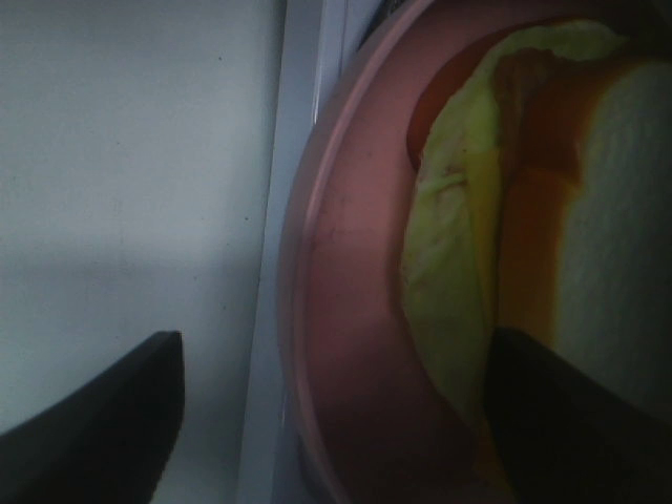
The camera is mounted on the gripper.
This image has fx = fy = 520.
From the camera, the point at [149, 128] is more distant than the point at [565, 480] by 10 centimetres.
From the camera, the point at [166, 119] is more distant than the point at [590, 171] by 4 centimetres.
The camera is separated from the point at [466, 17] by 17 centimetres.
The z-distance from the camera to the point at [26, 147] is 17 centimetres.
